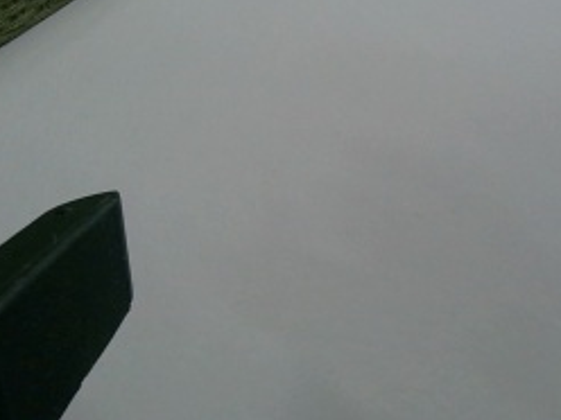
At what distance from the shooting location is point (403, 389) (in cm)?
18.7

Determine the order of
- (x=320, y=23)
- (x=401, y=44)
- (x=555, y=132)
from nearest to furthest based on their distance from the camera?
(x=555, y=132)
(x=401, y=44)
(x=320, y=23)

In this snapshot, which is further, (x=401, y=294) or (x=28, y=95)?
(x=28, y=95)

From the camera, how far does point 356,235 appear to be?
230mm

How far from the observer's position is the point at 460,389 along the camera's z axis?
0.182 metres

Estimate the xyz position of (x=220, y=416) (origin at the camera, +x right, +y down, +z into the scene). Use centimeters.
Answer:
(-2.3, 8.0, 19.7)

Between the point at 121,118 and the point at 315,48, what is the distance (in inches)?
5.25

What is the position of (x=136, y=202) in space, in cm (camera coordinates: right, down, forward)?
(-7.7, -0.5, 27.4)

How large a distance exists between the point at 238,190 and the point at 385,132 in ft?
0.281

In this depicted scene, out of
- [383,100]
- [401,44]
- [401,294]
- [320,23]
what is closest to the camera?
[401,294]

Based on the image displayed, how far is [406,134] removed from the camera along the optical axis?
0.260 m

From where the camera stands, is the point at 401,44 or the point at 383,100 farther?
the point at 401,44

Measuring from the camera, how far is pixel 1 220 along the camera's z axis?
28.8cm

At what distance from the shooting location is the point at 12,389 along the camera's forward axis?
0.065 meters

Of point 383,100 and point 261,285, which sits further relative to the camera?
point 383,100

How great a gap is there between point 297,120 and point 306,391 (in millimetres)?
152

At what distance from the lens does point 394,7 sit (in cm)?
32.9

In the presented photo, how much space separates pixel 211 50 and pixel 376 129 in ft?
0.469

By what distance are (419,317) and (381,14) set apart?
21.9 cm

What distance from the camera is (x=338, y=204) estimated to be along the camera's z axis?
243mm

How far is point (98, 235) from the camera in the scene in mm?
84

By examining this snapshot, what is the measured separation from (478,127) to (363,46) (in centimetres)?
10.0

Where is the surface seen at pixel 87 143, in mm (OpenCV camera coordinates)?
(-119, -42, 311)
